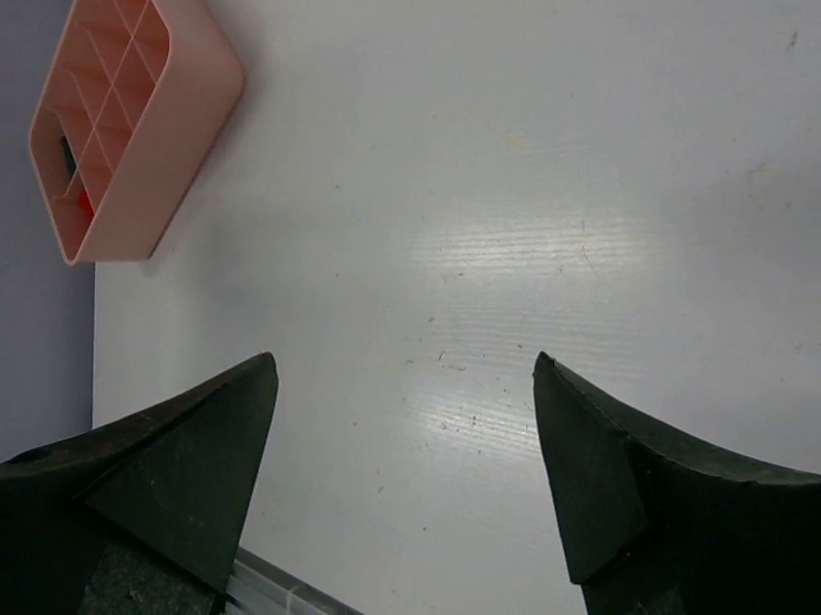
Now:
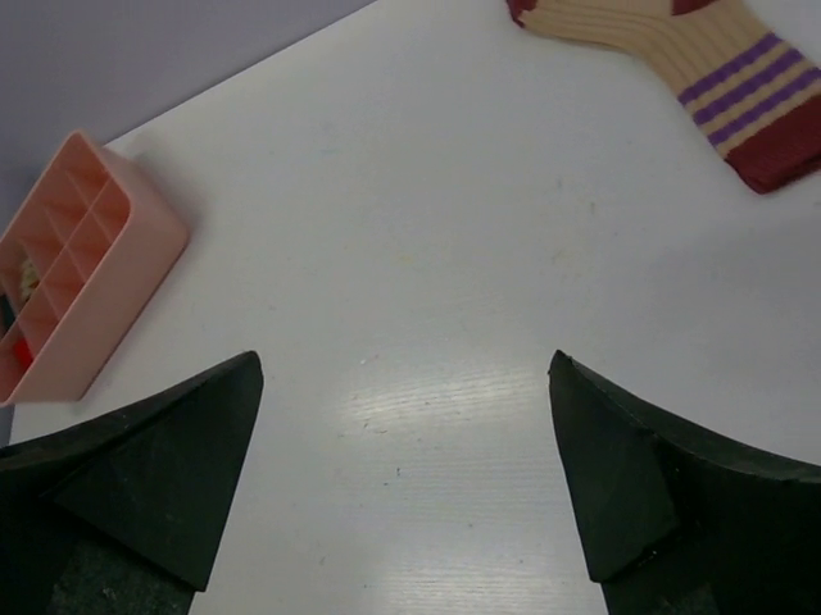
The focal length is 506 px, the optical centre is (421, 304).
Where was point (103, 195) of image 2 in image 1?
[144, 19]
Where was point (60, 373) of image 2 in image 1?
[123, 232]
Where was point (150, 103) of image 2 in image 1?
out of view
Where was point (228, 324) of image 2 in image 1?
[290, 197]
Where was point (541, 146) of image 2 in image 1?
out of view
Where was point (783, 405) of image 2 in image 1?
out of view
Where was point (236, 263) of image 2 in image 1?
[299, 119]
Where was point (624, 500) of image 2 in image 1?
on the gripper
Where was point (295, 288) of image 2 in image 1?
[367, 162]
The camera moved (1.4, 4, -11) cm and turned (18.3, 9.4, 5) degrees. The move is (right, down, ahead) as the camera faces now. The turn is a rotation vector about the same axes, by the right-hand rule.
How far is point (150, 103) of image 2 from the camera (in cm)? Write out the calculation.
Match in image 1: out of view, so can't triangulate
Estimated depth: about 70.6 cm
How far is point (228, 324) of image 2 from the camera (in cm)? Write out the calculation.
Match in image 1: (290, 197)
Lens distortion: small
With the camera's turn undone = (290, 197) rotated by (-18.3, -9.4, -5) degrees = (196, 375)
Parallax in y = 375 - 324 = 51 px
Pixels from centre = 375 - 304 = 71 px
Depth = (focal length * move down - pixels from centre * move ahead) / parallax = (506 * 4 - 71 * (-11)) / 51 = (2024 - (-781)) / 51 = 2805 / 51 = 55.0 cm
